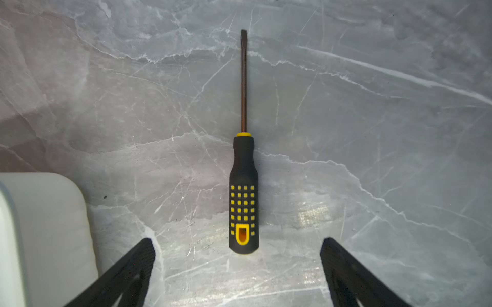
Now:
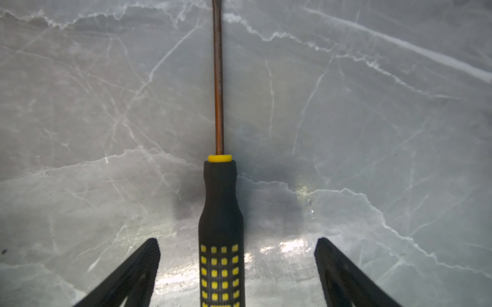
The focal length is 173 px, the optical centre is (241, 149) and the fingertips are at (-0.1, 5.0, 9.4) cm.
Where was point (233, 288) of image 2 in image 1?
[251, 213]
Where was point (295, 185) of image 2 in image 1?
[293, 157]
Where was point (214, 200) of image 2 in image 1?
[240, 160]
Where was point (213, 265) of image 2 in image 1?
[238, 197]
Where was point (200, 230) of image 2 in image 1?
[231, 177]
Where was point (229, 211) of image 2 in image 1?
[249, 166]
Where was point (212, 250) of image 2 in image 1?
[238, 188]
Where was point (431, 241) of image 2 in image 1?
[399, 202]
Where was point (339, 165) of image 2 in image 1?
[324, 143]
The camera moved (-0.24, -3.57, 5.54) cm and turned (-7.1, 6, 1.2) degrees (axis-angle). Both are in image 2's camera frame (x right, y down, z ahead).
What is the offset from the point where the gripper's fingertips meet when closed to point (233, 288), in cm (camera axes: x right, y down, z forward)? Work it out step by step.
In image 1: (251, 213)
Lens distortion: small
Without the rotation = (251, 213) rotated by (7.1, -6, -1.2) degrees = (234, 189)
Parallax in y = 189 - 288 = -99 px
Pixels from centre = 189 - 149 = 40 px
Depth = (focal length * move down - pixels from centre * move ahead) / parallax = (173 * (-3.57) - 40 * 5.54) / (-99) = (-617.61 - 221.6) / (-99) = -839.21 / (-99) = 8.5 cm
Right of the camera ≈ -0.4 cm
Down from the camera ≈ 6.4 cm
Offset = (right, down, depth) - fingertips = (-0.4, 6.4, 8.5) - (-0.1, 5.0, 9.4) = (-0.3, 1.4, -0.9) cm
Between the fingers? yes
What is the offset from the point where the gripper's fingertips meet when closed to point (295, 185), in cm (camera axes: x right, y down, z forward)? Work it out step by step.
In image 1: (293, 157)
Lens distortion: small
Without the rotation = (293, 157) rotated by (7.1, -6, -1.2) degrees = (274, 135)
Parallax in y = 135 - 185 = -50 px
Pixels from centre = 135 - 149 = -14 px
Depth = (focal length * move down - pixels from centre * move ahead) / parallax = (173 * (-3.57) - (-14) * 5.54) / (-50) = (-617.61 - (-77.56)) / (-50) = -540.05 / (-50) = 10.8 cm
Right of the camera ≈ 3.4 cm
Down from the camera ≈ 2.1 cm
Offset = (right, down, depth) - fingertips = (3.4, 2.1, 10.8) - (-0.1, 5.0, 9.4) = (3.5, -2.9, 1.4) cm
Between the fingers? no
